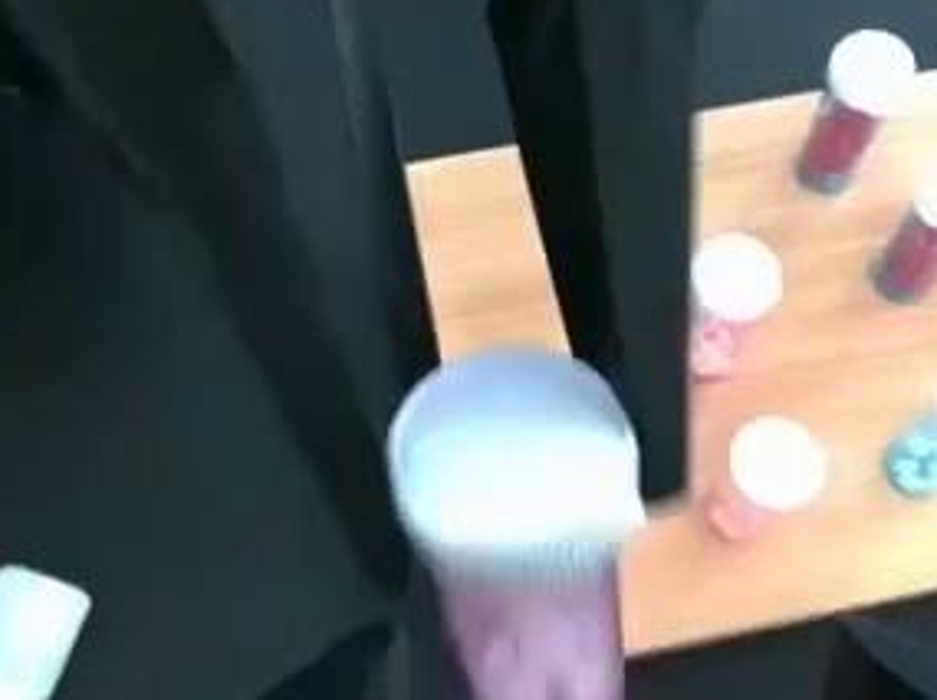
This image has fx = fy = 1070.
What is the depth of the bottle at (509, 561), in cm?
10.8
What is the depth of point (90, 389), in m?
0.427
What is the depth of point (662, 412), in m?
0.110
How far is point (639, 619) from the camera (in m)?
0.359
